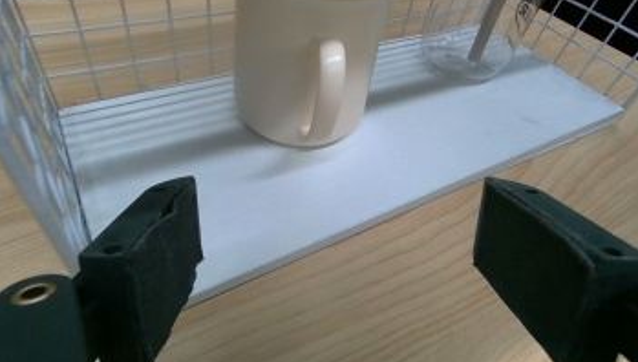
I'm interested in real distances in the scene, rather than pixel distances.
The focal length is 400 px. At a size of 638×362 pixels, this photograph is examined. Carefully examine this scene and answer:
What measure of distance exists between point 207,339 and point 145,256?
121 millimetres

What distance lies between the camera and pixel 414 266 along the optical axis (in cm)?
21.7

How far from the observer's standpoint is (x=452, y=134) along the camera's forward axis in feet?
0.899

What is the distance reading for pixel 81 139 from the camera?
221mm

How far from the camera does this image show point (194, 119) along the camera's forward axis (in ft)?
0.805

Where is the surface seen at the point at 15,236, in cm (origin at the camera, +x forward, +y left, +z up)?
(19.0, 15.3, -2.8)

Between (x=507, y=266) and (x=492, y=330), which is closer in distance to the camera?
(x=507, y=266)

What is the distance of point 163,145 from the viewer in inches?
8.95

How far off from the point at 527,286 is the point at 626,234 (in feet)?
0.756

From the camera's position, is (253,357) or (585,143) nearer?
(253,357)

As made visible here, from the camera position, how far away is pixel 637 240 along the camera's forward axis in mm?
257

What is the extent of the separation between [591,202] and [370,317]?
0.185 m

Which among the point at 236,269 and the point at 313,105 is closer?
the point at 236,269

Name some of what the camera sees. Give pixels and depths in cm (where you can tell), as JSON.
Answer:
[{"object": "cream mug", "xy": [308, 53], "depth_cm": 19.1}, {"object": "clear glass", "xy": [479, 35]}]

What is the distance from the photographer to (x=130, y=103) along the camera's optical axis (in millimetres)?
247

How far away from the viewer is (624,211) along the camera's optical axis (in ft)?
0.898

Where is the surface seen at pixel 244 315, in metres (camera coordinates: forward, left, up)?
(0.184, 0.035, -0.063)
